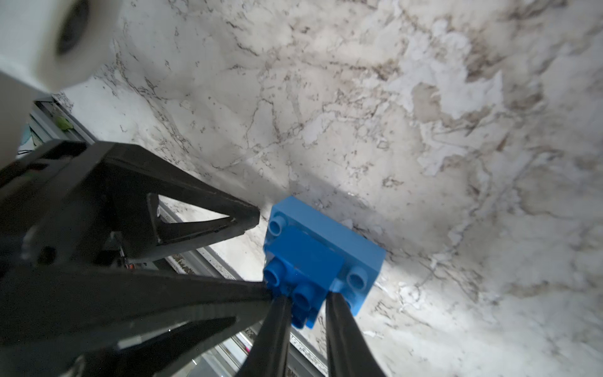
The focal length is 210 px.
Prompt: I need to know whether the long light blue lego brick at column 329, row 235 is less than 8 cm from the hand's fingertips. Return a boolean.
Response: true

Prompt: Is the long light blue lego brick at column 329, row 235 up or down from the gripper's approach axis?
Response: up

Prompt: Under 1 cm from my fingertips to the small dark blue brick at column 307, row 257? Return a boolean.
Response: false

